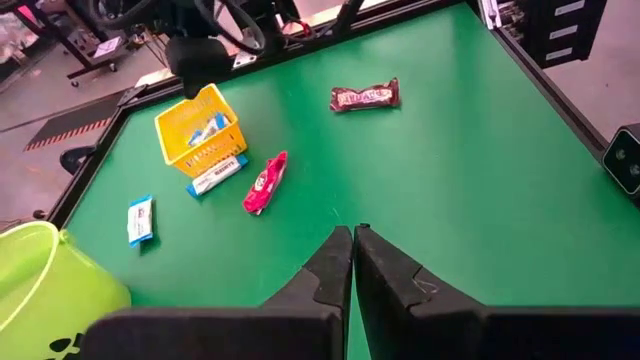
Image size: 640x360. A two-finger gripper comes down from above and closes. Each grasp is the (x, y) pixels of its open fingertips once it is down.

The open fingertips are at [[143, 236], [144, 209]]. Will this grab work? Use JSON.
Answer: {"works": false, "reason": "too_narrow"}

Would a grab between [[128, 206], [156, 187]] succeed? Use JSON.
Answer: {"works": false, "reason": "misses"}

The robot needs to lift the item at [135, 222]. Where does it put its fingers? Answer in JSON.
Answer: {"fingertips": [[123, 235], [164, 210]]}

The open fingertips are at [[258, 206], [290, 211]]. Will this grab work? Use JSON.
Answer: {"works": false, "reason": "finger_hits_object"}

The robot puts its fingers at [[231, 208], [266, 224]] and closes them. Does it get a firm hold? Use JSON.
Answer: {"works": false, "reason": "slips"}

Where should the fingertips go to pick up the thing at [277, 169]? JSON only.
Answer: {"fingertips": [[248, 181], [290, 188]]}

